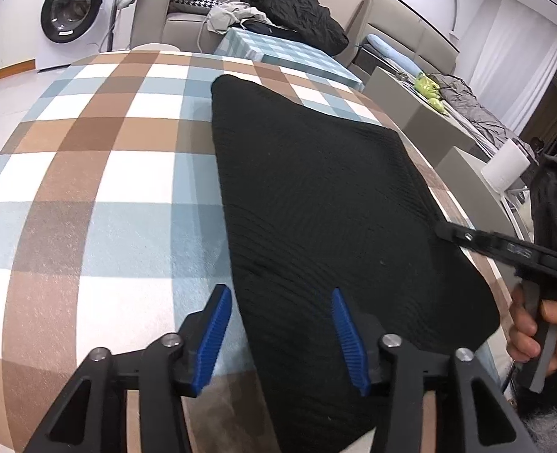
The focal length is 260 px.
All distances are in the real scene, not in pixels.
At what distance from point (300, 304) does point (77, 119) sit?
1.076ft

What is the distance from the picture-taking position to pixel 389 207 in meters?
0.284

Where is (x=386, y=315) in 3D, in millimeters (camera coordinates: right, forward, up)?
(92, 196, -76)

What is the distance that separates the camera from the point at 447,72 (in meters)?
2.663

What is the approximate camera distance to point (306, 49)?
1.336 meters

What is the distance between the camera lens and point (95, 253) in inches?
6.10

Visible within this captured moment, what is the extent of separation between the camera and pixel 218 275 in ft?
0.615

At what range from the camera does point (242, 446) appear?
0.375 feet

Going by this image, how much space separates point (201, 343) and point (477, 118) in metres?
3.543

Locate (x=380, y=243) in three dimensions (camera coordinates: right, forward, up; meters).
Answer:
(0.101, 0.241, -0.016)

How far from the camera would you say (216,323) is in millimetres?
94

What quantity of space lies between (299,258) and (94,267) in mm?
156

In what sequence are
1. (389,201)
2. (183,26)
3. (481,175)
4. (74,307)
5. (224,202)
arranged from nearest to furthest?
(74,307) < (224,202) < (389,201) < (481,175) < (183,26)

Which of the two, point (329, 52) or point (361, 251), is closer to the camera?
point (361, 251)

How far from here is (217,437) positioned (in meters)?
0.114

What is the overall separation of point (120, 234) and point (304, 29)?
6.222 feet

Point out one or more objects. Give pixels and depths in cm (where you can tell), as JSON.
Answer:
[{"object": "grey sofa", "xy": [155, 10]}, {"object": "black coat", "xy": [301, 14], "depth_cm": 138.1}, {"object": "washing machine", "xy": [70, 12]}, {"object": "black garment", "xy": [330, 221], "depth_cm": 22.9}]

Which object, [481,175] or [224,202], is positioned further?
[481,175]
